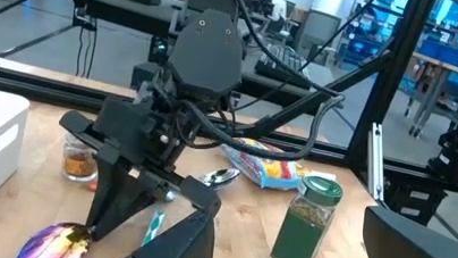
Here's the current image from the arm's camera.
### left or right for the green-lidded spice jar
Right

### Is the green-lidded spice jar still farther away than 7 inches along the line the tool tip is pointing? Yes or no?
Yes

### To aim at the green-lidded spice jar, must I shift up or down in what my camera sees?
Down

